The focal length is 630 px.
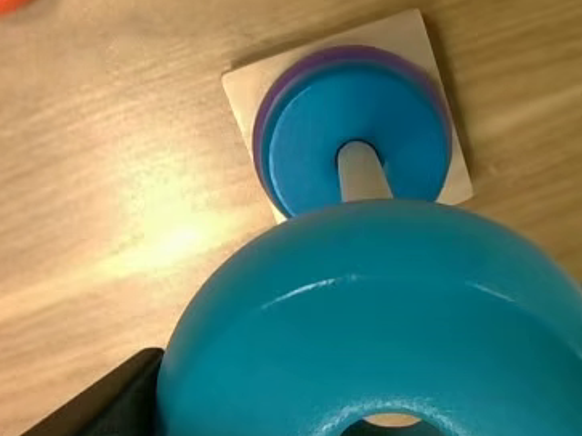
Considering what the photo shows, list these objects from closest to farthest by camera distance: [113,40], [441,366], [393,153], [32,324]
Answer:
[441,366], [393,153], [113,40], [32,324]

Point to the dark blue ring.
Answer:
(315, 151)

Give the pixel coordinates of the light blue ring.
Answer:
(392,314)

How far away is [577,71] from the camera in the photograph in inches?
10.24

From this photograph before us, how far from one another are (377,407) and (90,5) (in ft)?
0.78

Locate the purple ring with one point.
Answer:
(345, 55)

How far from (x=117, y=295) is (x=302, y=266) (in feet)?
0.81

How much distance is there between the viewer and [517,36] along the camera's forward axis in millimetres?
257

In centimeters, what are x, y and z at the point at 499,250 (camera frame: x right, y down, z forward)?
(2.5, 0.4, 7.4)

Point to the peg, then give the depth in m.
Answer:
(363, 173), 0.190 m

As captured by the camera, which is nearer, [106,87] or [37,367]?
[106,87]

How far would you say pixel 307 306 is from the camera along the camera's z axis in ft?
0.24

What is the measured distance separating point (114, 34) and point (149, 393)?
216 mm

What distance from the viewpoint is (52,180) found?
0.29 meters

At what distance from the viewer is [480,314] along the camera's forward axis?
0.07 m

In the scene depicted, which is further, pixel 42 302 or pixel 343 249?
pixel 42 302

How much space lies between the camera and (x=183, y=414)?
78 mm

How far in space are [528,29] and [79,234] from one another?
0.22m

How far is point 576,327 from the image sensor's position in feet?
0.24

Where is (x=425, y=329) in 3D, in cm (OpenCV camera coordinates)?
(1.5, 1.2, 7.0)

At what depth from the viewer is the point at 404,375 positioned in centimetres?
7.2
